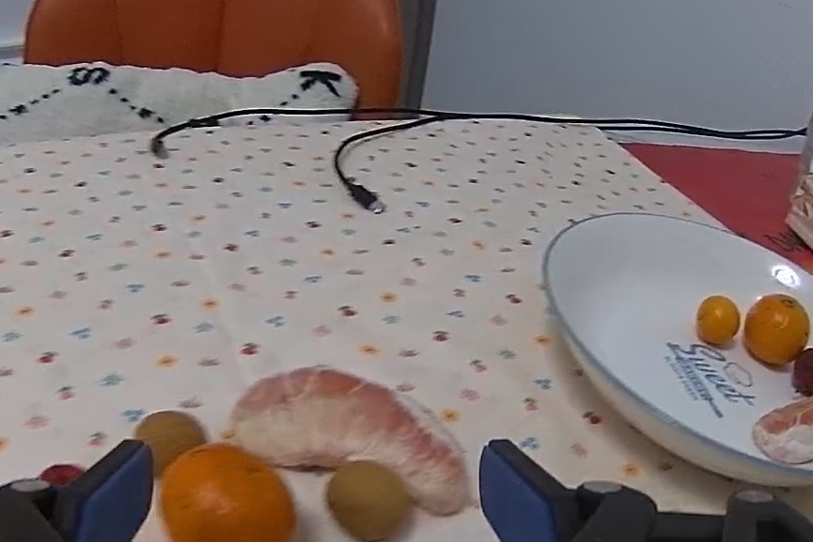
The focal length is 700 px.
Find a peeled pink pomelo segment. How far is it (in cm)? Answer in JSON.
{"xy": [308, 415], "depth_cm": 25.1}
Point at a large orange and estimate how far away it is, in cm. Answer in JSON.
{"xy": [225, 509], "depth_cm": 19.2}
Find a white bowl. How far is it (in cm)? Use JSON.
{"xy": [627, 280], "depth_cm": 35.5}
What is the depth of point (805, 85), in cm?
80.2
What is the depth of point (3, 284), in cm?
32.8
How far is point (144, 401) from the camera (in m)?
0.271
